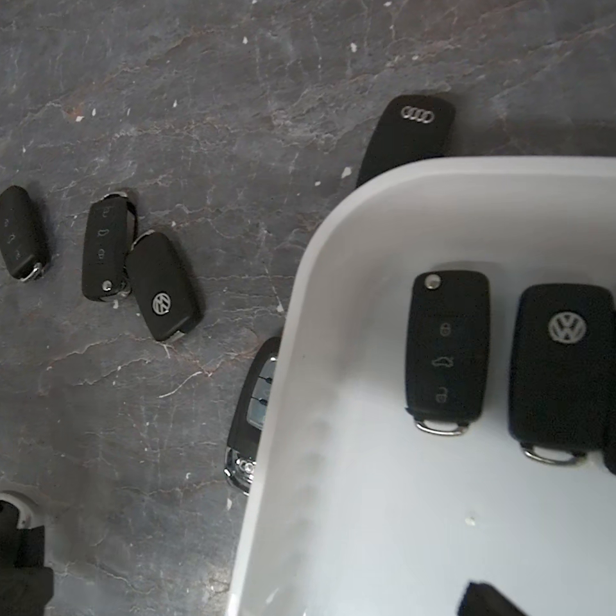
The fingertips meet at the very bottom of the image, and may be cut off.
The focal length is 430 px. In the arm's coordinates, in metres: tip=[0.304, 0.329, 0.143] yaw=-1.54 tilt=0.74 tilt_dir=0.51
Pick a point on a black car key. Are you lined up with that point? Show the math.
Black car key: at (448, 310)
Going straight down, the gripper lands at: (360, 512)
Gap right in the picture ≈ 0.045 m
Gap up in the picture ≈ 0.086 m
Picture right, in the arm's axes = (cos(yaw), sin(yaw)) = (cos(-1.54), sin(-1.54)) = (0.031, -1.000)
Picture up, in the arm's axes = (-sin(yaw), cos(yaw)) = (1.000, 0.031)
Move = gap right · picture right + gap up · picture up = 0.045 · (0.031, -1.000) + 0.086 · (1.000, 0.031) = (0.087, -0.042) m
Target = tip + move = (0.304, 0.329) + (0.087, -0.042) = (0.391, 0.287) m
Length of the move = √(0.087² + (-0.042)²) = 0.097 m
Lined up (within 0.02 m)? 0.097 ≥ 0.02, so no
